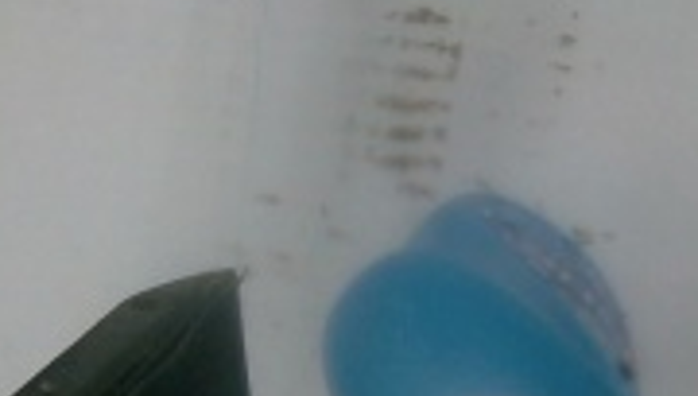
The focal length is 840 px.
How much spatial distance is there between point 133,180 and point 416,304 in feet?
0.683

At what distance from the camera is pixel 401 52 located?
33.2 cm

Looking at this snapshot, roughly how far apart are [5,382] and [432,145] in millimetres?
213

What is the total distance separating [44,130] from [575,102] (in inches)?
8.46

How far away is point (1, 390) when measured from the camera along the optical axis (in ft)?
1.279

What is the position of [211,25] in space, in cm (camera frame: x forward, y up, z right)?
(35.0, 6.7, -5.2)

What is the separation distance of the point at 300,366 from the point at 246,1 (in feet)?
0.483

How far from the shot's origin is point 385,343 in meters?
0.182

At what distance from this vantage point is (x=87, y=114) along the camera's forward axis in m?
0.366

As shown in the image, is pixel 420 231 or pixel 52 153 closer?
pixel 420 231

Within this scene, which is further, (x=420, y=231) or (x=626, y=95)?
(x=420, y=231)

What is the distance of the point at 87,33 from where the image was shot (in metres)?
0.362

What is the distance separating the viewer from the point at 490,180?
328mm

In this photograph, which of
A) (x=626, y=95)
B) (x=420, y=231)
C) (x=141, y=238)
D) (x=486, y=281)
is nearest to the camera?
(x=486, y=281)

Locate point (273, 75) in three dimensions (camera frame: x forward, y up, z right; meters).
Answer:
(0.345, 0.047, -0.028)

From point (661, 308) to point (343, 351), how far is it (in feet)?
0.570

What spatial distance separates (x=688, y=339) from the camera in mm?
314

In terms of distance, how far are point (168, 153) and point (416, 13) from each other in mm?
115

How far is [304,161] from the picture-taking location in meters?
0.346

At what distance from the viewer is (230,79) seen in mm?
350

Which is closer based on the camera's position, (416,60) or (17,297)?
(416,60)

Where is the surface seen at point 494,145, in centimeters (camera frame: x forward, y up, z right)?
(32.6, 2.0, 5.7)

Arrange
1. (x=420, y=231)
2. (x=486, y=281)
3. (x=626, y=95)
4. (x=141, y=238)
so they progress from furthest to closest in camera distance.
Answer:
1. (x=141, y=238)
2. (x=420, y=231)
3. (x=626, y=95)
4. (x=486, y=281)
